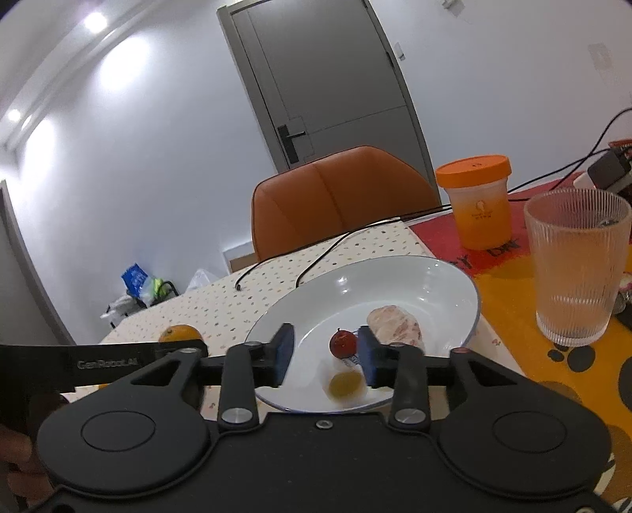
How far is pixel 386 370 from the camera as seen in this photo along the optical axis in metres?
0.09

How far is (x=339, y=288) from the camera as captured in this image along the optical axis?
32.3cm

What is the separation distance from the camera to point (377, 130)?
1.58 meters

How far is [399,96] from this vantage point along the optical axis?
1504 mm

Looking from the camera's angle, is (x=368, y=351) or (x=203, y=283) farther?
(x=203, y=283)

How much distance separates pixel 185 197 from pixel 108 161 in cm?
71.8

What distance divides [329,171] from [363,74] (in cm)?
112.6

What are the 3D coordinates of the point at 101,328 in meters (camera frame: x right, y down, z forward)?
(-2.022, 0.609, 2.055)

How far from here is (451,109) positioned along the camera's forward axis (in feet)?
3.63

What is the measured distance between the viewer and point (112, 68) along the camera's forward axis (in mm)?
1339

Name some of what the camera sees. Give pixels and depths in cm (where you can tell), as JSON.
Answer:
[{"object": "small red fruit", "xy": [342, 342], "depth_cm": 24.2}, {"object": "orange-lidded jar", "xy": [477, 201], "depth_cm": 31.4}, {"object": "ribbed glass", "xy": [577, 268]}, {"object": "small yellow-green fruit", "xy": [345, 384]}, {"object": "plate", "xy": [435, 272], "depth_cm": 26.7}]

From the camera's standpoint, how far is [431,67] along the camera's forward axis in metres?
1.07

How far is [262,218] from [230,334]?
1.151ft

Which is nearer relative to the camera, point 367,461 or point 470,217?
point 367,461

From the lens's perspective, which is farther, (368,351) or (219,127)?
(219,127)

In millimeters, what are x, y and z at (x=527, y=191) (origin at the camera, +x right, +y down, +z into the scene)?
(381, -131, 448)

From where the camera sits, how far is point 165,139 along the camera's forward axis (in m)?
1.57

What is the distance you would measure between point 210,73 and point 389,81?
42.43 inches
